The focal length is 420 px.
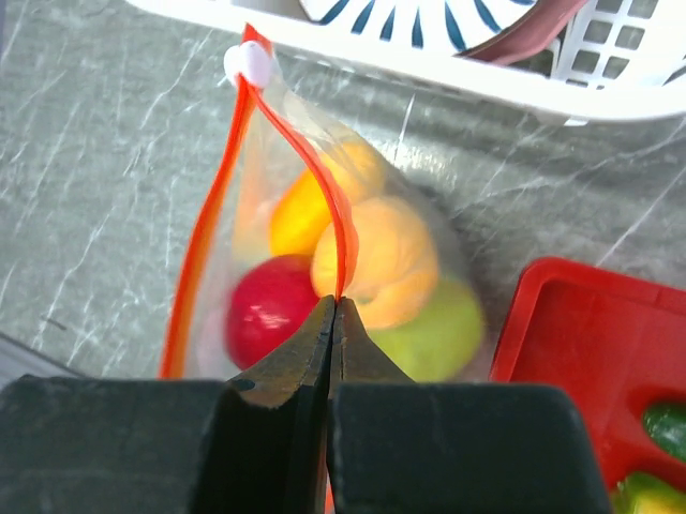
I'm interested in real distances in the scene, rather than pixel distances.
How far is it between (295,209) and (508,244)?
0.628 feet

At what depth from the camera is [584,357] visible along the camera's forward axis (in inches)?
13.00

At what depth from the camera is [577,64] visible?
0.312m

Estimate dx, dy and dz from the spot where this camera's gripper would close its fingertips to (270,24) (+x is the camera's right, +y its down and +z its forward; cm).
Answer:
(-3.7, -13.9, 6.9)

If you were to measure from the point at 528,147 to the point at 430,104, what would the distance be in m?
0.088

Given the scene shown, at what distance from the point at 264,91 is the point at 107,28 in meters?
0.414

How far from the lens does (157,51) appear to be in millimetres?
432

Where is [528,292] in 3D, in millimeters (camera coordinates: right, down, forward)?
(114, 25, 270)

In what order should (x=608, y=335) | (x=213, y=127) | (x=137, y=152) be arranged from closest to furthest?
1. (x=608, y=335)
2. (x=213, y=127)
3. (x=137, y=152)

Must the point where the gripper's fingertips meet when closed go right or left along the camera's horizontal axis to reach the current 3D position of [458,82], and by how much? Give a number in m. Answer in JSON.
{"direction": "right", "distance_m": 0.055}

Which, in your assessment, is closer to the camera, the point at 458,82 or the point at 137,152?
the point at 458,82

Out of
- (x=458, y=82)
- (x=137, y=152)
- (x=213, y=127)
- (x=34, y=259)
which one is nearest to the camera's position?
(x=458, y=82)

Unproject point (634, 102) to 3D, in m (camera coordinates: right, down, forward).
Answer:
(0.116, -0.063, 0.171)

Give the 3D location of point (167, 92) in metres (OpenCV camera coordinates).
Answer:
(-0.190, -0.168, 0.433)

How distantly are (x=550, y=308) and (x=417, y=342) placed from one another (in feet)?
0.569

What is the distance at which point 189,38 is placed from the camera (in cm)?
41.9

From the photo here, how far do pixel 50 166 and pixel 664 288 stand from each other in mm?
607

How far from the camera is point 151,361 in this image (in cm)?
47.3

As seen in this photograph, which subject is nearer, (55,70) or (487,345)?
(487,345)

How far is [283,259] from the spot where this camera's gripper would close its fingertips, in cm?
9.0

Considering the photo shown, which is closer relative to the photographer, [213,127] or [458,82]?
[458,82]

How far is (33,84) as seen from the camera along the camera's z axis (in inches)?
19.26

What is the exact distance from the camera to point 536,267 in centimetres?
26.7

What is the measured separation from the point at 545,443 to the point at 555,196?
339 millimetres

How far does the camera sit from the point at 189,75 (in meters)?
0.423

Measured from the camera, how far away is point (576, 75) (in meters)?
0.313

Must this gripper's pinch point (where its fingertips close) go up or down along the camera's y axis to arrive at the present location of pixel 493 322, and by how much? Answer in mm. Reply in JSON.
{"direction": "down", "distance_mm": 39}
